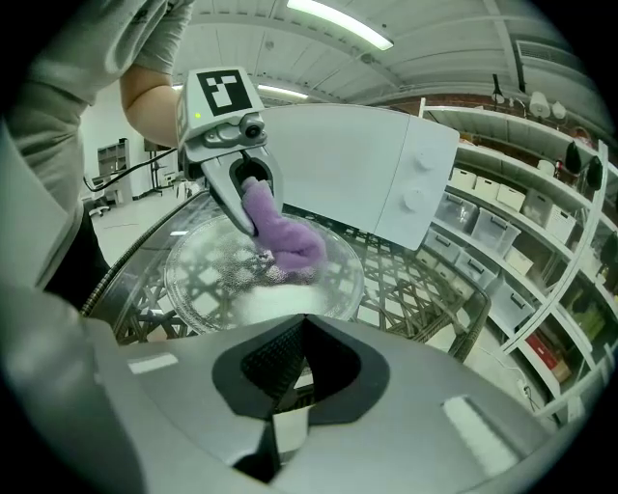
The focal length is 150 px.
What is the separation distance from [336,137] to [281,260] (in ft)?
0.87

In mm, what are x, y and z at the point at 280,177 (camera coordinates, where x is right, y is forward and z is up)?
(-39, 191, 93)

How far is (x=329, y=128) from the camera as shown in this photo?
0.814 ft

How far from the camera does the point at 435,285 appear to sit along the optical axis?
214mm

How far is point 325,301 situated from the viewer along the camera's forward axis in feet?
0.52

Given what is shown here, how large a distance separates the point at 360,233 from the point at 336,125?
251 millimetres

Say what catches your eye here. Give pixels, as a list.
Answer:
- round glass plate (209, 281)

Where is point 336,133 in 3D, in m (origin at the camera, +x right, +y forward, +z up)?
(0.057, 0.247, 0.219)

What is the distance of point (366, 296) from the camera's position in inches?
6.94

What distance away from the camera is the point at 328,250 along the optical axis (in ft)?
0.81

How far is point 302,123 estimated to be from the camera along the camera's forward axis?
0.27 metres

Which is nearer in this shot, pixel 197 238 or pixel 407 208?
pixel 197 238

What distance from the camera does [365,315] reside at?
15.0 centimetres

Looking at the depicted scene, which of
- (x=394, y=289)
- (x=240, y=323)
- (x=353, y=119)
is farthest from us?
(x=353, y=119)

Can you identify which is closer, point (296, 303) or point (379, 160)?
point (296, 303)

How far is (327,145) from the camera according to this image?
0.27 metres

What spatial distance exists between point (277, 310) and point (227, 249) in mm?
125

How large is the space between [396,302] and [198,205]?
1.499ft
